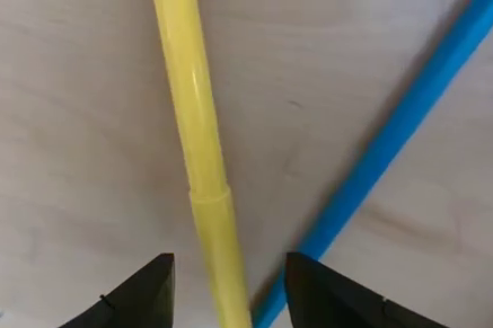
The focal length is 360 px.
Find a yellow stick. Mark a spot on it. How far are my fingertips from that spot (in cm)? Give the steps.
Where the fingertips would meet: pixel (229, 265), depth ~ 10.9 cm
Yellow stick: pixel (177, 58), depth ~ 9.0 cm
Ahead = object depth - fingertip depth = 9.0 - 10.9 = -1.9 cm
Right of the fingertips ~ -1.5 cm
Down from the fingertips ~ -5.5 cm
Total distance = sqrt(ahead**2 + right**2 + down**2) = sqrt((-1.9)**2 + (-1.5)**2 + (-5.5)**2) = 6.0 cm
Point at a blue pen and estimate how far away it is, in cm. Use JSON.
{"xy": [368, 165], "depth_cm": 11.1}
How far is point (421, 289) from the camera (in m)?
0.139
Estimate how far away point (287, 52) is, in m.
0.096
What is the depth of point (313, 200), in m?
0.118
